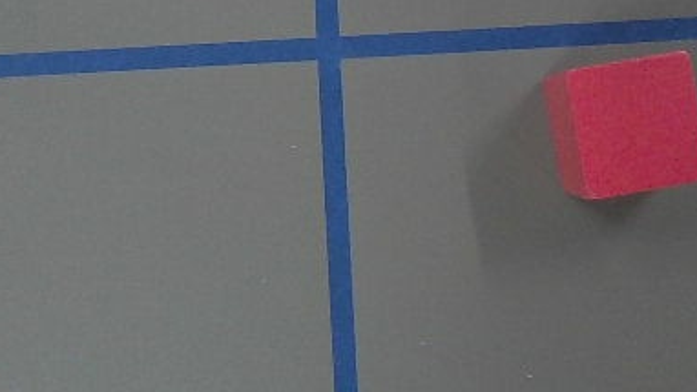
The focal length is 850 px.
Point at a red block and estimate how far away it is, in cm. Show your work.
Pixel: (626, 117)
Edges: (615, 63), (638, 190)
Apparent size = sqrt((638 - 615)^2 + (190 - 63)^2) = 129 px
Physical size: about 5.0 cm
Depth = focal length * physical size / apparent size = 850 * 5.0 / 129 = 32.9 cm
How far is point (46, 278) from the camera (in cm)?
36.7
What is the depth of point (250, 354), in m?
0.367
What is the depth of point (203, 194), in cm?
37.1
